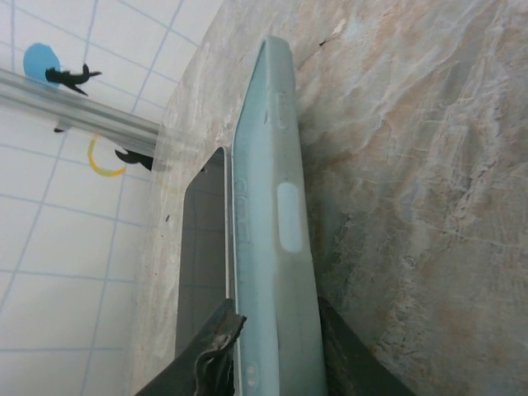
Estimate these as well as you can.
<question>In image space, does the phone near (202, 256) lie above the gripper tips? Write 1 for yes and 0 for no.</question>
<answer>1.</answer>
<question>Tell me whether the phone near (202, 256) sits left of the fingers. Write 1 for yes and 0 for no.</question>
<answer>1</answer>
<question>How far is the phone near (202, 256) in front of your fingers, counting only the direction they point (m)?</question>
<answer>Approx. 0.089m.</answer>
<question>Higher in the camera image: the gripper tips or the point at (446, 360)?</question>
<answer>The gripper tips.</answer>
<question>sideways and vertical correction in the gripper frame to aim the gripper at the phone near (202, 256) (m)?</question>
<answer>Left: 0.042m, then down: 0.044m.</answer>
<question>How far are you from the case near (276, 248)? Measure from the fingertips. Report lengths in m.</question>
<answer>Approx. 0.024m.</answer>
